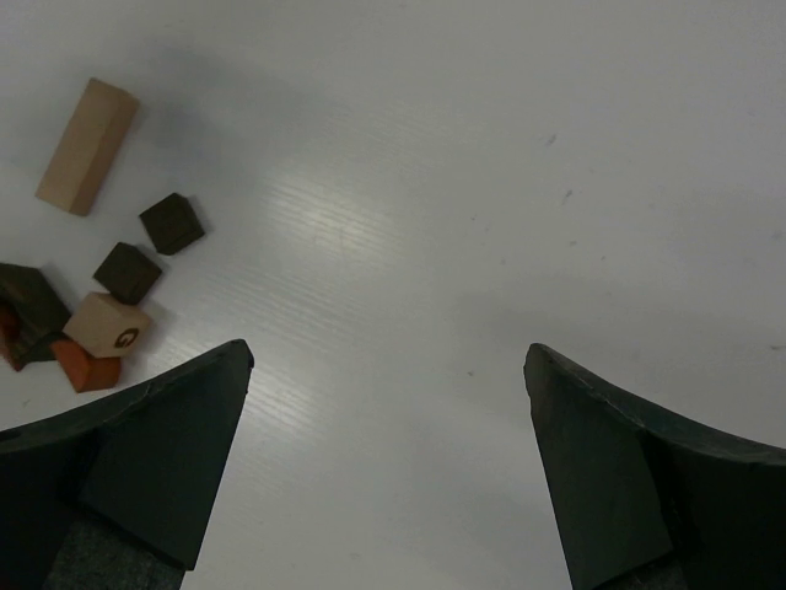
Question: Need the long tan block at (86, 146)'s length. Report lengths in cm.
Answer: 8.8 centimetres

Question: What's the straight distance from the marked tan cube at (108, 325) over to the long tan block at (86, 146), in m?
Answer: 0.122 metres

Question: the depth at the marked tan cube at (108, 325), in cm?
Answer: 28.8 centimetres

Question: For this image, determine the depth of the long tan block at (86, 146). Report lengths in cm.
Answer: 31.5 centimetres

